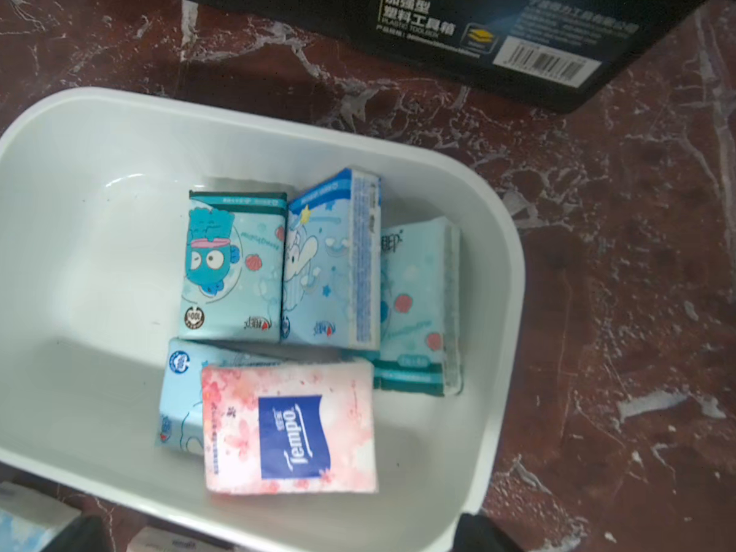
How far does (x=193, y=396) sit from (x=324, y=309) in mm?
79

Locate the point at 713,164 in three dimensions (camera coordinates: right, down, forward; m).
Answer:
(0.178, -0.054, 0.270)

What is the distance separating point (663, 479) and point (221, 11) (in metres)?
0.348

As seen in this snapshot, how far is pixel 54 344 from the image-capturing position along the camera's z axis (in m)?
0.209

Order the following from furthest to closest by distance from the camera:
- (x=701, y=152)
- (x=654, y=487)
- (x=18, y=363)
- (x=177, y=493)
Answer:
(x=701, y=152) > (x=654, y=487) > (x=18, y=363) > (x=177, y=493)

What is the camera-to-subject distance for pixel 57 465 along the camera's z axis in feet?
0.493

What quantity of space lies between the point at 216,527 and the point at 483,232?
6.23 inches

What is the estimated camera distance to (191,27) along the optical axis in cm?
25.2

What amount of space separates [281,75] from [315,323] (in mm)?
153

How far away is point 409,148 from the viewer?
0.184m

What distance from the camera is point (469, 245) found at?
0.660 ft

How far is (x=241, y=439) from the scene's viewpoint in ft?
0.541

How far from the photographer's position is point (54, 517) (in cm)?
18.6

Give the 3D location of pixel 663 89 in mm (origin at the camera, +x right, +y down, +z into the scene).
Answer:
(156, -94, 274)

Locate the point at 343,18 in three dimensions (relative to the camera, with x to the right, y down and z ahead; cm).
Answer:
(-1.6, -12.8, 23.1)

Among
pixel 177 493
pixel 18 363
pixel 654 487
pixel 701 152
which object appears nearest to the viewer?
pixel 177 493

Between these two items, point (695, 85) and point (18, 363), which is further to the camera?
point (695, 85)

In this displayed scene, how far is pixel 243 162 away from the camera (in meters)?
0.204

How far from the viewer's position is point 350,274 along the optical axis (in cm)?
18.3

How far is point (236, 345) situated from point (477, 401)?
0.385 feet

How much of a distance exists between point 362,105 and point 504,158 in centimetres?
8.5

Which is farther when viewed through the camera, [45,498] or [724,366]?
[724,366]

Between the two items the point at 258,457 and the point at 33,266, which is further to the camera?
the point at 33,266
